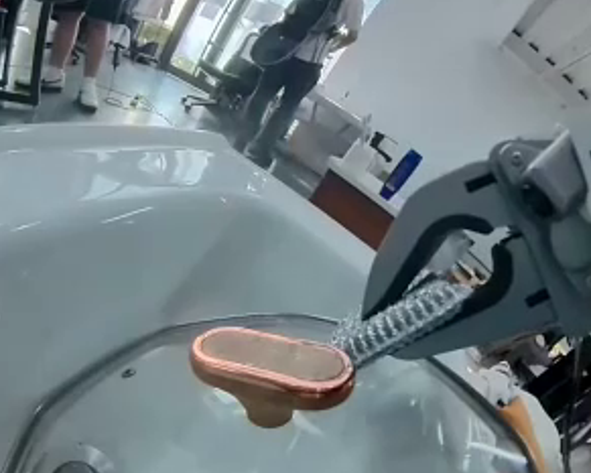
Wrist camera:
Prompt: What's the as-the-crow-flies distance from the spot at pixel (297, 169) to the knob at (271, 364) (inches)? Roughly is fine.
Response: My estimate is 129 inches.

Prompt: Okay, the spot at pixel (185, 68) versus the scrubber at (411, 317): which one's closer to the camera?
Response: I'd say the scrubber at (411, 317).

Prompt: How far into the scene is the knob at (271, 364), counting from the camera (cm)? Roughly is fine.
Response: I'd estimate 11 centimetres.

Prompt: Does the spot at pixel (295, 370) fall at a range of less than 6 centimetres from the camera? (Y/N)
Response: N

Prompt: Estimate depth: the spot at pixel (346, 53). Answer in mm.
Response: It's roughly 3340 millimetres from the lens.

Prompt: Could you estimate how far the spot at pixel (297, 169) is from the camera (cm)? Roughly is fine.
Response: It's 331 centimetres away.

